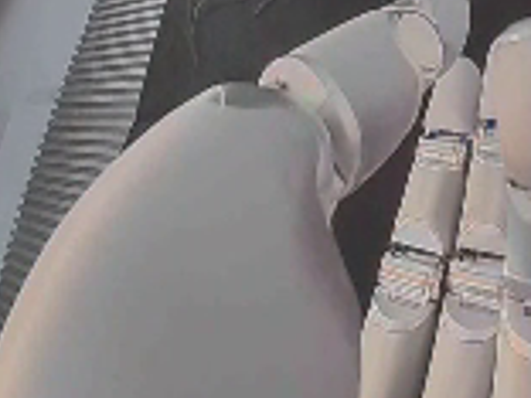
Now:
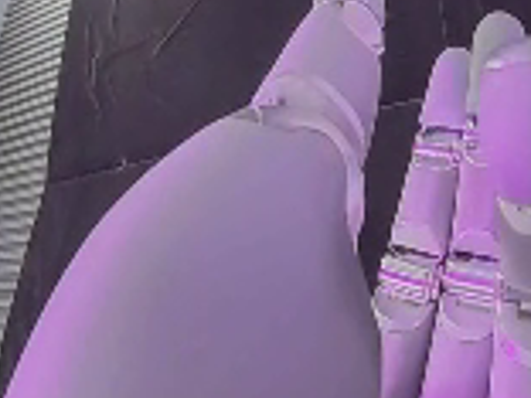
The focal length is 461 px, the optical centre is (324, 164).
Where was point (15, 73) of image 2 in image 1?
[122, 4]
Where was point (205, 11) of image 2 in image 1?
out of view
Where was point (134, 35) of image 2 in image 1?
out of view
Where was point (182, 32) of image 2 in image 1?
out of view
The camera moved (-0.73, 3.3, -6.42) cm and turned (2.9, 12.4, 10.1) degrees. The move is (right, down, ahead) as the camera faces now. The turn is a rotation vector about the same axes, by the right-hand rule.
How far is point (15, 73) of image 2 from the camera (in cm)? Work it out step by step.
Same point in image 1: (122, 4)
Lens distortion: too large to triangulate
Estimated depth ≈ 145.4 cm
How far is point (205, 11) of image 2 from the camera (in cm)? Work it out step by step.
Same point in image 1: out of view, so can't triangulate
Estimated depth ≈ 112.6 cm
